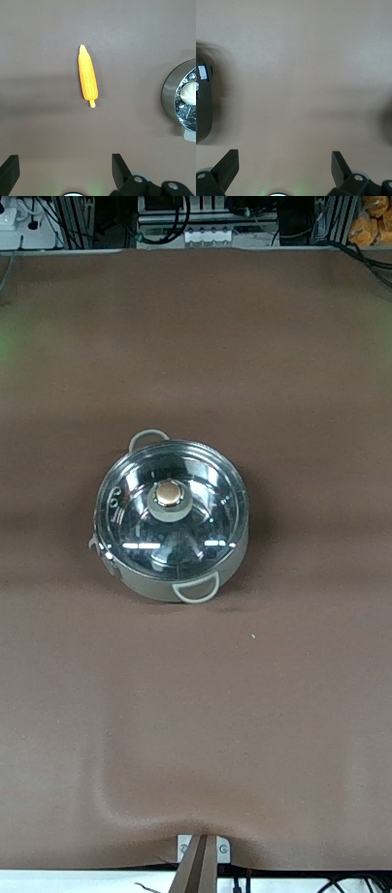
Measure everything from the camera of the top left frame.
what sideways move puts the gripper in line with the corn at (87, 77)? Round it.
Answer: Should be 5 cm to the right.
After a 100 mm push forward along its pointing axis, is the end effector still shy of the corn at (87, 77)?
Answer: Yes
